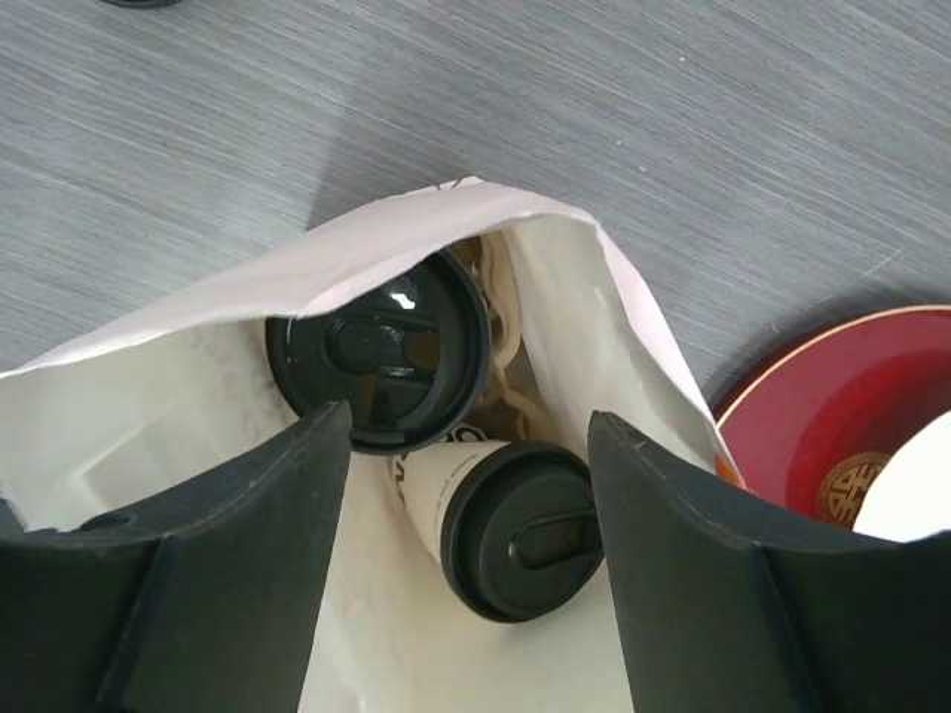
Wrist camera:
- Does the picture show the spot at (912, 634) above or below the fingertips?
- Below
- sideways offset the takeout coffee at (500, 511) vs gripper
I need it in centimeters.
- Right 1.3 centimeters
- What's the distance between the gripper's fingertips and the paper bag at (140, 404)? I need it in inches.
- Roughly 3.0 inches
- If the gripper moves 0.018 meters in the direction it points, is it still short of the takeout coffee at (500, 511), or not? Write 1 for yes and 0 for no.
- 1
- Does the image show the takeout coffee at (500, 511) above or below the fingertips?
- Below
